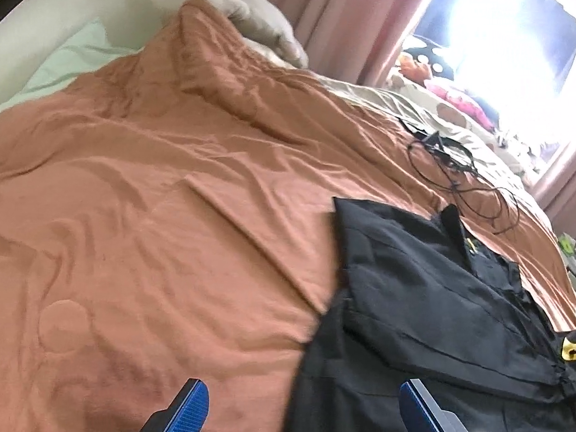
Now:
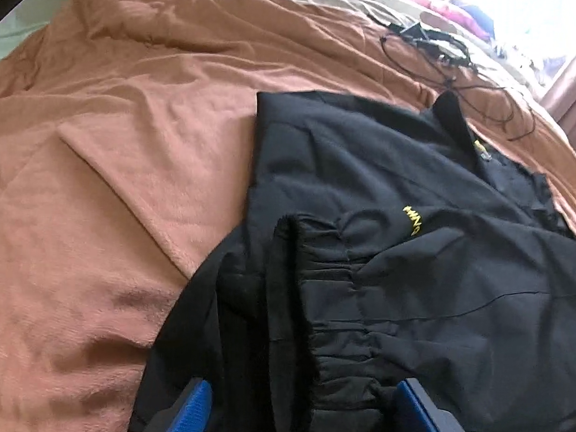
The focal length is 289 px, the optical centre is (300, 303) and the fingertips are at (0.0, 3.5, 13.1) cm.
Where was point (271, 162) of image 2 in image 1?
[354, 256]
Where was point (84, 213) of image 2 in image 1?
[239, 259]
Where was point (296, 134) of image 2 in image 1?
[363, 238]
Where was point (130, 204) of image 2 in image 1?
[273, 262]
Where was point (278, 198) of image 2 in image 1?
[364, 279]
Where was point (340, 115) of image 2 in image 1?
[383, 223]
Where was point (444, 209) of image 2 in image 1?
[442, 289]
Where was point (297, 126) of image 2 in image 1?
[361, 231]
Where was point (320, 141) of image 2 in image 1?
[376, 244]
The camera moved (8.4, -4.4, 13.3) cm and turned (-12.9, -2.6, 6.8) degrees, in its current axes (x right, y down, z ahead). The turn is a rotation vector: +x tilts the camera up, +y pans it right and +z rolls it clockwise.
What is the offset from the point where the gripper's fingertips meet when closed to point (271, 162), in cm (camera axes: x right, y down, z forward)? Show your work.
Match in image 1: (354, 256)
Lens distortion: large, but it has little effect on this depth
Corrected for the turn = (354, 256) rotated by (12.9, 2.6, -6.8) degrees = (361, 177)
Disparity in x = 361 - 271 = 90 px
Pixels from centre = 361 - 300 = 61 px
Depth = (focal length * move right - pixels from centre * move ahead) / disparity = (289 * 8.4 - 61 * 13.3) / 90 = (2427.6 - 811.3) / 90 = 1616.3 / 90 = 18.0 cm
Right of the camera: about -2.0 cm
Down from the camera: about -9.7 cm
From the fingertips = (right, down, depth) - fingertips = (-2.0, -9.7, 18.0) - (0.0, 3.5, 13.1) = (-2.0, -13.2, 4.9) cm
Between the fingers? no
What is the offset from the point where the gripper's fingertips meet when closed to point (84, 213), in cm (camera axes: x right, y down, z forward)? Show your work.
Match in image 1: (239, 259)
Lens distortion: too large to triangulate
Depth by eye: about 14.4 cm
Right of the camera: about -14.2 cm
Down from the camera: about -5.9 cm
From the fingertips = (right, down, depth) - fingertips = (-14.2, -5.9, 14.4) - (0.0, 3.5, 13.1) = (-14.2, -9.4, 1.3) cm
Between the fingers? no
